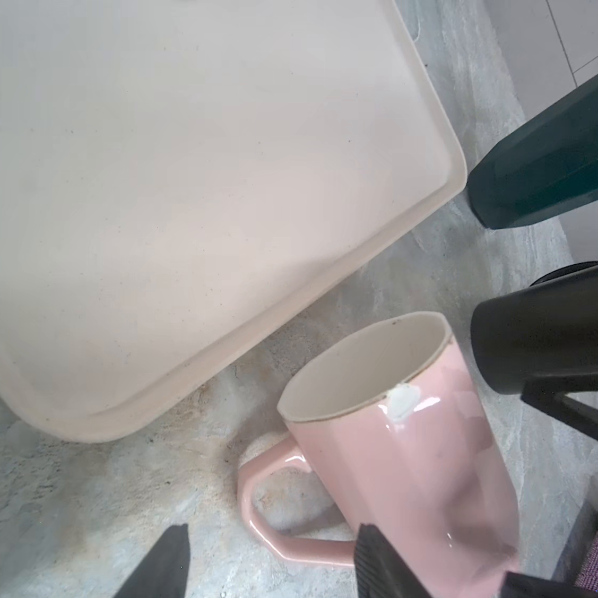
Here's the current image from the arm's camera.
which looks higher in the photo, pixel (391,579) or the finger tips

the finger tips

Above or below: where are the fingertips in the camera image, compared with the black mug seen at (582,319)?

below

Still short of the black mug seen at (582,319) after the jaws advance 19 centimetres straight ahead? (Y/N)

N

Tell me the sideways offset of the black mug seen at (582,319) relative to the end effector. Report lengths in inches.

8.1 right

